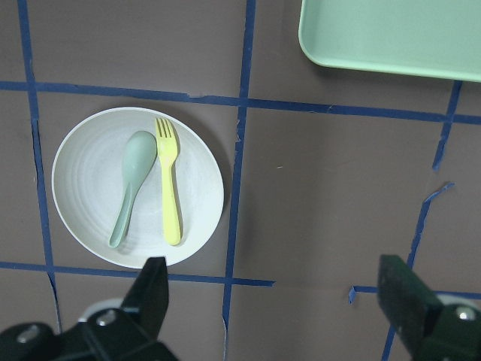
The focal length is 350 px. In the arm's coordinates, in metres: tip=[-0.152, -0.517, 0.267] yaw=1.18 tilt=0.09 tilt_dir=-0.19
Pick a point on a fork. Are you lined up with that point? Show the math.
Fork: pixel (167, 150)
Where the gripper would land: (256, 145)
Gap right in the picture ≈ -0.103 m
Gap up in the picture ≈ 0.000 m
Picture right, in the arm's axes = (cos(yaw), sin(yaw)) = (cos(1.18), sin(1.18)) = (0.381, 0.925)
Picture up, in the arm's axes = (-sin(yaw), cos(yaw)) = (-0.925, 0.381)
Move = gap right * picture right + gap up * picture up = -0.103 * (0.381, 0.925) + 0.000 * (-0.925, 0.381) = (-0.039, -0.095) m
Target = tip + move = (-0.152, -0.517) + (-0.039, -0.095) = (-0.191, -0.612) m
Distance to move = sqrt((-0.039)^2 + (-0.095)^2) = 0.103 m
Lined up (within 0.02 m)? 0.103 >= 0.02, so no
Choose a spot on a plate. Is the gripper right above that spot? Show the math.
Plate: pixel (87, 186)
Where the gripper would land: (256, 145)
Gap right in the picture ≈ -0.204 m
Gap up in the picture ≈ -0.043 m
Picture right, in the arm's axes = (cos(yaw), sin(yaw)) = (cos(1.18), sin(1.18)) = (0.381, 0.925)
Picture up, in the arm's axes = (-sin(yaw), cos(yaw)) = (-0.925, 0.381)
Move = gap right * picture right + gap up * picture up = -0.204 * (0.381, 0.925) + (-0.043) * (-0.925, 0.381) = (-0.038, -0.205) m
Target = tip + move = (-0.152, -0.517) + (-0.038, -0.205) = (-0.190, -0.722) m
Distance to move = sqrt((-0.038)^2 + (-0.205)^2) = 0.208 m
Lined up (within 0.02 m)? 0.208 >= 0.02, so no
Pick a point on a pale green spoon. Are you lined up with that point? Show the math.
Pale green spoon: pixel (140, 148)
Where the gripper would land: (256, 145)
Gap right in the picture ≈ -0.133 m
Gap up in the picture ≈ 0.003 m
Picture right, in the arm's axes = (cos(yaw), sin(yaw)) = (cos(1.18), sin(1.18)) = (0.381, 0.925)
Picture up, in the arm's axes = (-sin(yaw), cos(yaw)) = (-0.925, 0.381)
Move = gap right * picture right + gap up * picture up = -0.133 * (0.381, 0.925) + 0.003 * (-0.925, 0.381) = (-0.053, -0.122) m
Target = tip + move = (-0.152, -0.517) + (-0.053, -0.122) = (-0.205, -0.639) m
Distance to move = sqrt((-0.053)^2 + (-0.122)^2) = 0.133 m
Lined up (within 0.02 m)? 0.133 >= 0.02, so no
